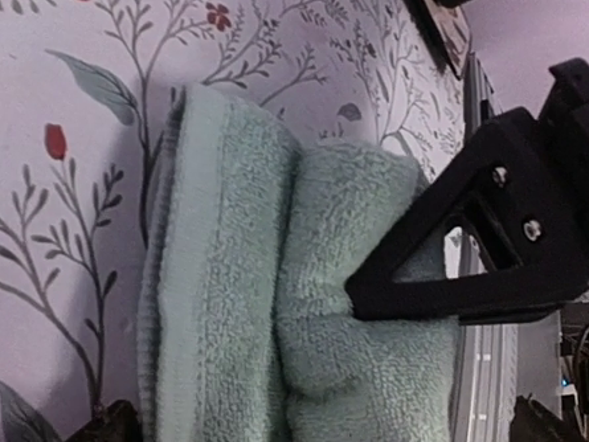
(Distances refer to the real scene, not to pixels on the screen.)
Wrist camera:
Between the spot at pixel x=294, y=319 and the spot at pixel x=11, y=286, the distance is three inches.
Between the spot at pixel x=377, y=318 and the spot at pixel x=217, y=163, the distance is three inches.
Between the spot at pixel x=584, y=158 and the spot at pixel x=68, y=236, the distance is six inches.
Looking through the camera, the spot at pixel x=88, y=208 is about four inches away.
The camera is separated from the spot at pixel x=11, y=286 by three inches.
Judging by eye, the spot at pixel x=68, y=236 is four inches from the camera.
From the lens, the spot at pixel x=294, y=319 is about five inches away.
